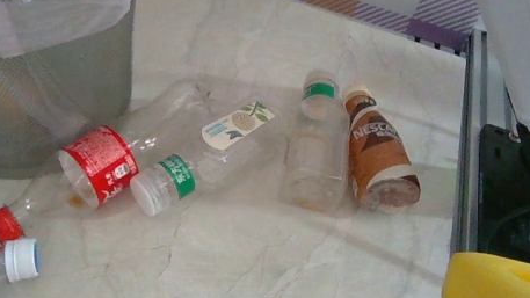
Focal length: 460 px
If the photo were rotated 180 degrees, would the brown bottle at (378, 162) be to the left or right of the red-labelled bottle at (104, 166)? left
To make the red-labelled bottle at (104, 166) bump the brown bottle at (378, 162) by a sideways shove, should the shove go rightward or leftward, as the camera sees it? rightward
